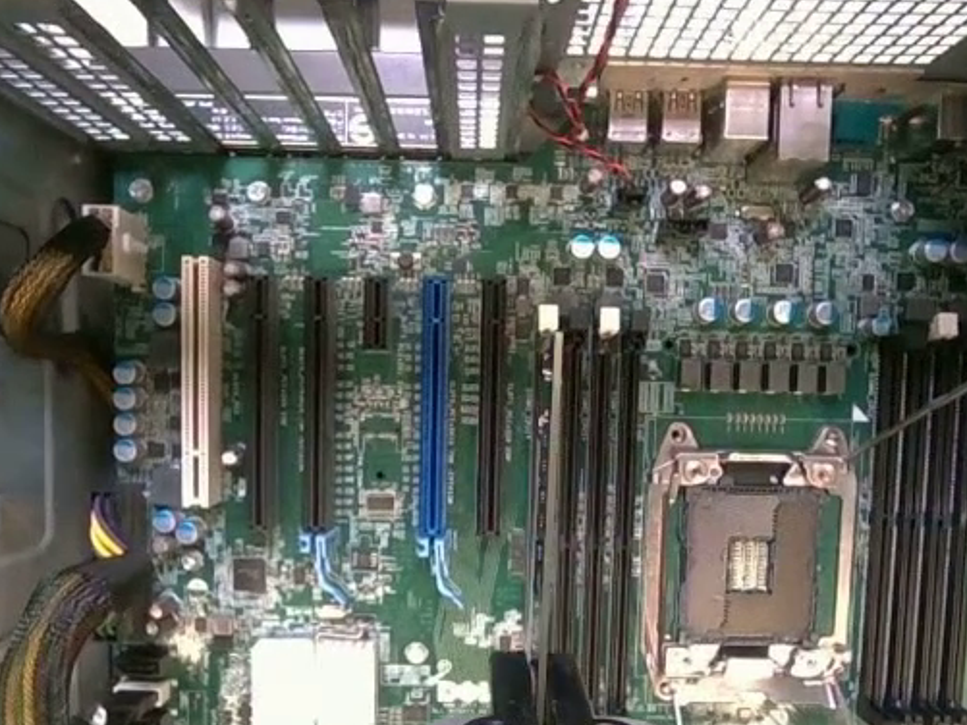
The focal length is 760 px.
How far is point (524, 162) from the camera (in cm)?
26.8
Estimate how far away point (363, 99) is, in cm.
21.5
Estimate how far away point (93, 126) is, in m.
0.24
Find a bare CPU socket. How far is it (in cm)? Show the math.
Position in the image: (747, 552)
Edge pixels: (746, 642), (754, 490)
Size in the image = sqrt((754 - 746)^2 + (642 - 490)^2) = 152 px
Physical size: about 5.6 cm
Depth = focal length * physical size / size in the image = 760 * 5.6 / 152 = 28.0 cm
